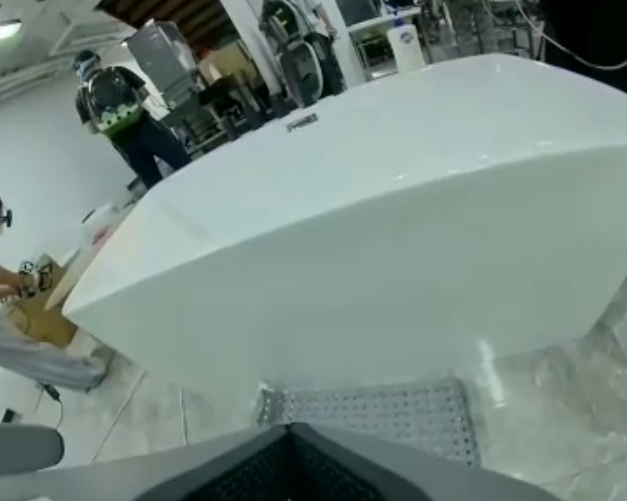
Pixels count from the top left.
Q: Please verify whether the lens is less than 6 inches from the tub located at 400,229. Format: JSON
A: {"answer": false}
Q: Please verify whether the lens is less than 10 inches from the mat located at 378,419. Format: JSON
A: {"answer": false}
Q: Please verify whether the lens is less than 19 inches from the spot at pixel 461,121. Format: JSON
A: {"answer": false}
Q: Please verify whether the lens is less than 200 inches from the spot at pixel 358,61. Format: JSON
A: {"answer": true}
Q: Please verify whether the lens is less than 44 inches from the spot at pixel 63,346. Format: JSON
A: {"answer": false}
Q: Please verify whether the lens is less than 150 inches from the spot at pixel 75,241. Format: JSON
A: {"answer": true}
